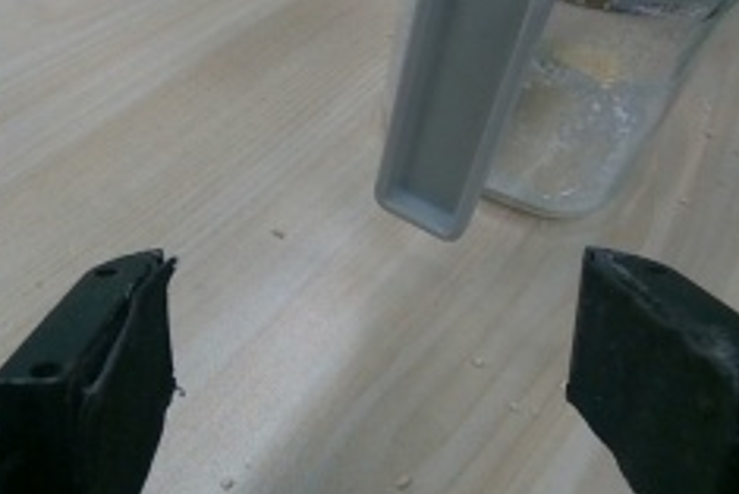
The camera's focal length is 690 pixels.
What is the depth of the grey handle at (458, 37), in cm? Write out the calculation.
Actual span ~ 2.1 cm
Endpoints: (412, 18), (522, 65)
Apparent span = sqrt((522 - 412)**2 + (65 - 18)**2) = 120 px
Depth = focal length * actual span / apparent span = 690 * 2.1 / 120 = 12.1 cm
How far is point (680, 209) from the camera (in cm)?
19.3
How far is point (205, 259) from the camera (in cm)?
17.2
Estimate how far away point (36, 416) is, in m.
0.066
